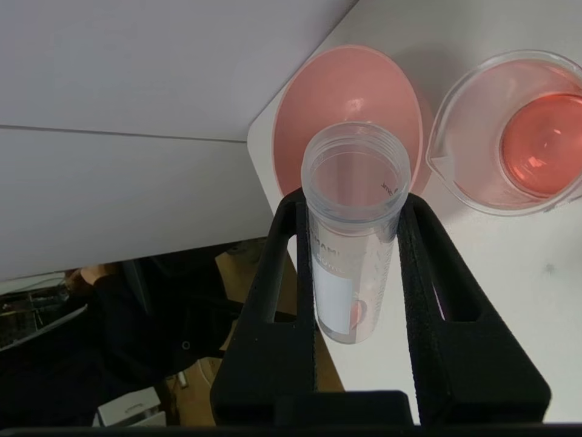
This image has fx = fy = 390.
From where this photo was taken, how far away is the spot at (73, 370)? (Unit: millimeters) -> Around 879 mm.
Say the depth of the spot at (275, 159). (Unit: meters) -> Roughly 0.356 m.
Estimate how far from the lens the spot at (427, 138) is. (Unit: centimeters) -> It's roughly 26.0 cm from the lens.
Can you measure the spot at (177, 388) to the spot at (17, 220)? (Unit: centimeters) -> It's about 265.4 cm.
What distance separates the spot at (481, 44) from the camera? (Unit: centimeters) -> Roughly 28.6 cm.
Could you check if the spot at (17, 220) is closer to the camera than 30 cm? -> nope
